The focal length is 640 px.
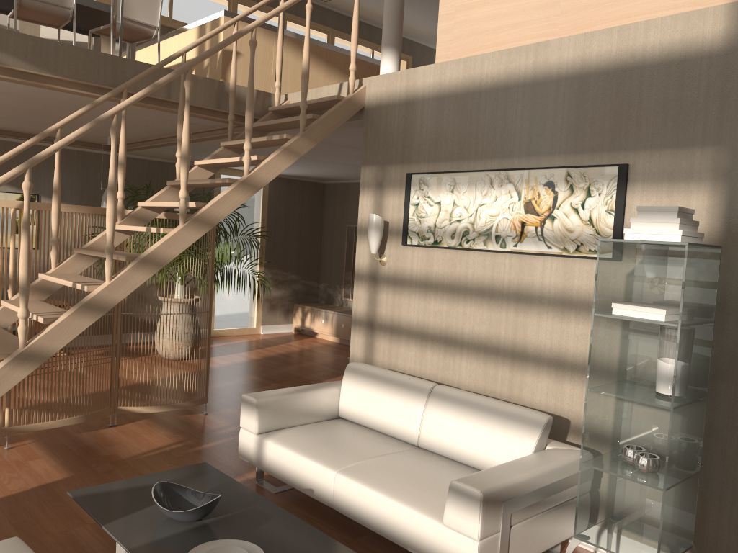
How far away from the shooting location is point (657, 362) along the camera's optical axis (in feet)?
8.71

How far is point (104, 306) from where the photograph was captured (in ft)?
11.4

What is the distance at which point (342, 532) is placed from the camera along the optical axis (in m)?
3.34

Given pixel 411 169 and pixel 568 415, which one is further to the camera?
pixel 411 169

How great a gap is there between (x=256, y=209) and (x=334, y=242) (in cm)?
136

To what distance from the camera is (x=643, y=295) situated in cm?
288

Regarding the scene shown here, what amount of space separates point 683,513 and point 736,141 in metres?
1.63

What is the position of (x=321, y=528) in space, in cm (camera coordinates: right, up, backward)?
(-25, -133, -336)

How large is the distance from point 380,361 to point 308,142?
1.59m

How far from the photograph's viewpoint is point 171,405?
16.4ft

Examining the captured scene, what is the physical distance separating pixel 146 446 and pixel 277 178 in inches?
229

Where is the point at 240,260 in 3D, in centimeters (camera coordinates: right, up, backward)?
(-146, 18, -726)

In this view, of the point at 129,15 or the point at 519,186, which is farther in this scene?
the point at 129,15

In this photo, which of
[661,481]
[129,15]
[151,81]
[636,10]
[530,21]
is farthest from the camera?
[129,15]

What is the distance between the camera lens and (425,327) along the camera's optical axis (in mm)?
4204

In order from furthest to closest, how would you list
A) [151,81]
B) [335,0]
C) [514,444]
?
1. [335,0]
2. [151,81]
3. [514,444]

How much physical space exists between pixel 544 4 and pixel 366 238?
1.90m

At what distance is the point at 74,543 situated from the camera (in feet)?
10.00

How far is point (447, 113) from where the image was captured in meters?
4.08

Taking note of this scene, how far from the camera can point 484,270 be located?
3859mm

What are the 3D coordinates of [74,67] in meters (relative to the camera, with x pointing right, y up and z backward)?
(-1.97, 1.40, -4.28)

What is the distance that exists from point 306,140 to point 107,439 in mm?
2538

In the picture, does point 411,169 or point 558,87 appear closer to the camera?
point 558,87
